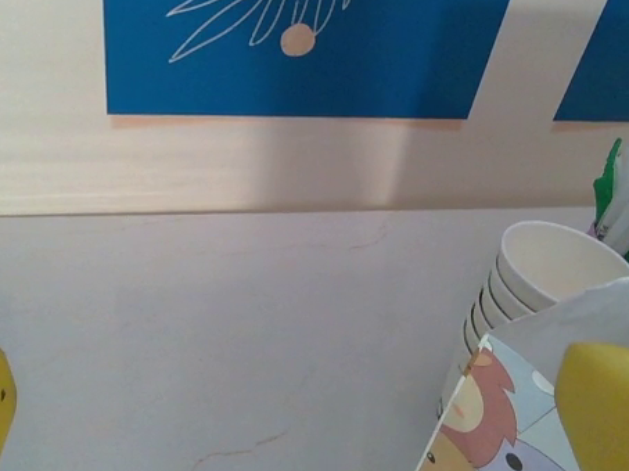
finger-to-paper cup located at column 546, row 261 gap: 32 cm
